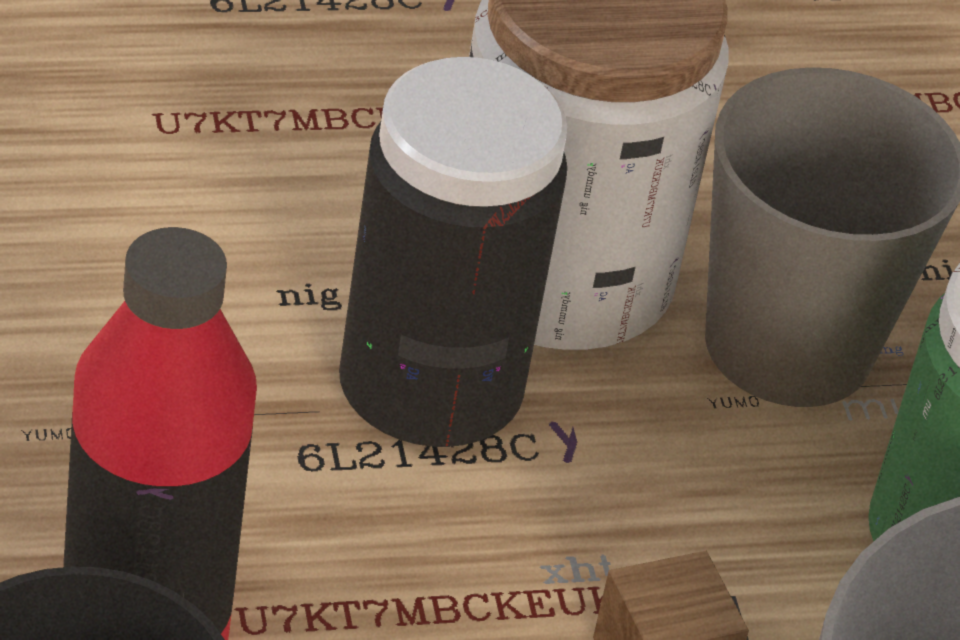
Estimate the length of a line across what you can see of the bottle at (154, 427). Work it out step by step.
Actual size ≈ 5.5 cm
Edge pixels: (72, 418), (251, 439)
Size in the image = √((251 − 72)² + (439 − 418)²) = 180 px
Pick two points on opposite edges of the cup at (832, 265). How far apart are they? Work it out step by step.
Actual size ≈ 12.1 cm
Edge pixels: (825, 404), (842, 70)
Size in the image = √((842 − 825)² + (404 − 70)²) = 334 px
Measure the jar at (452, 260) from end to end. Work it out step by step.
Actual size ≈ 14.1 cm
Edge pixels: (424, 445), (484, 59)
Size in the image = √((484 − 424)² + (445 − 59)²) = 391 px
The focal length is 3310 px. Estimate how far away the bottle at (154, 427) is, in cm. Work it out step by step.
Depth = focal length × actual size ÷ size in the image = 3310 × 5.5 ÷ 180 = 101.1 cm
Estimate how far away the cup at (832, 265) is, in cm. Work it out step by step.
Depth = focal length × actual size ÷ size in the image = 3310 × 12.1 ÷ 334 = 119.9 cm
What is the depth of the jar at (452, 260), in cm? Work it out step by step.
Depth = focal length × actual size ÷ size in the image = 3310 × 14.1 ÷ 391 = 119.4 cm
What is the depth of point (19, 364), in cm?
117.4
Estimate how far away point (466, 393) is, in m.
1.146
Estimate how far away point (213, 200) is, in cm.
124.7
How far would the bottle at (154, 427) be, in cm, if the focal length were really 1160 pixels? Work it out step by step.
Depth = focal length × actual size ÷ size in the image = 1160 × 5.5 ÷ 180 = 35.4 cm
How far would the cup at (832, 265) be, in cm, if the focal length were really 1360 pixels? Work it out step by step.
Depth = focal length × actual size ÷ size in the image = 1360 × 12.1 ÷ 334 = 49.3 cm
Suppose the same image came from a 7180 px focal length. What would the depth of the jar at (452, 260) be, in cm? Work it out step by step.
Depth = focal length × actual size ÷ size in the image = 7180 × 14.1 ÷ 391 = 258.9 cm
